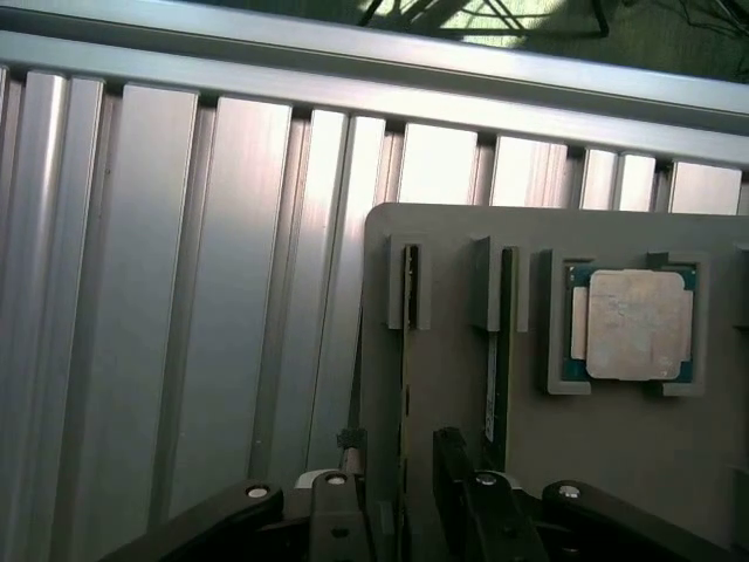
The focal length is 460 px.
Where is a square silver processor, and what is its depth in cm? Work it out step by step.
Pixel: (633, 313)
Endpoints: (573, 323), (691, 326)
Apparent size = sqrt((691 - 573)^2 + (326 - 323)^2) = 118 px
Actual size: about 4.9 cm
Depth = focal length * actual size / apparent size = 460 * 4.9 / 118 = 19.1 cm
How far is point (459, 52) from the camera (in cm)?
20.1
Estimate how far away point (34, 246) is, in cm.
19.2
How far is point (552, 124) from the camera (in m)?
0.201
